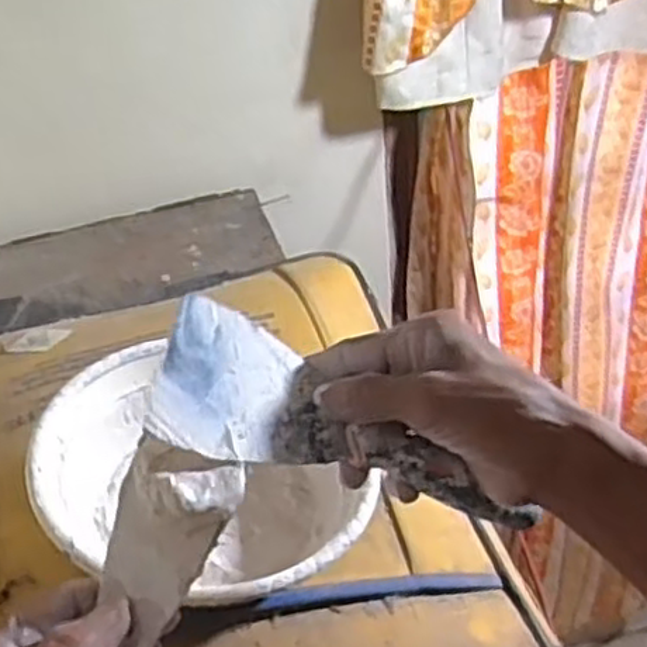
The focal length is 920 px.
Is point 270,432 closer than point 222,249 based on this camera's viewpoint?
Yes

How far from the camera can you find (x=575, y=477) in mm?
396

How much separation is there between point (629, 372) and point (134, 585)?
173.7 cm

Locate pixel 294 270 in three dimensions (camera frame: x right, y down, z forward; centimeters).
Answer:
(-2.6, -4.5, 83.3)

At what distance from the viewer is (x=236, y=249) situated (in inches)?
54.39

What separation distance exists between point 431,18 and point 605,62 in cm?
42.7

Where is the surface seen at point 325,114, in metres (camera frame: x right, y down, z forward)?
(0.003, -0.314, 1.447)

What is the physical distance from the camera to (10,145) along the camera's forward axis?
1334mm

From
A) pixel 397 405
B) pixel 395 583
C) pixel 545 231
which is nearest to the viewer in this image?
pixel 397 405

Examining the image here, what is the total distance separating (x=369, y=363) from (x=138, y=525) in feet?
0.440

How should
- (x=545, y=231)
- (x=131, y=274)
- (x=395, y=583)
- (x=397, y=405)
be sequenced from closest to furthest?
(x=397, y=405), (x=395, y=583), (x=131, y=274), (x=545, y=231)

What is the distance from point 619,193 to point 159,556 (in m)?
1.522

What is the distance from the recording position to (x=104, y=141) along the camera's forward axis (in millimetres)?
1397

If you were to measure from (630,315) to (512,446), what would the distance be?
1591 millimetres

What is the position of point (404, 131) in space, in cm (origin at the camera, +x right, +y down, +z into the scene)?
(13.0, -30.4, 152.1)

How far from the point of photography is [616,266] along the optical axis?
1833mm

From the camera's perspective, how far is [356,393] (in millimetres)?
432

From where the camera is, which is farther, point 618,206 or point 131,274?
point 618,206

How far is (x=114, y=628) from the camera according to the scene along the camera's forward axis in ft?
1.202

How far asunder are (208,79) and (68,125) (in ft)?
0.706

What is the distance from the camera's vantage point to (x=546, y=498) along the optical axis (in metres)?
0.411

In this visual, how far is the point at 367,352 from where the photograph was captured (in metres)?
0.446

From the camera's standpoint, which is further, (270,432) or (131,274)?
(131,274)
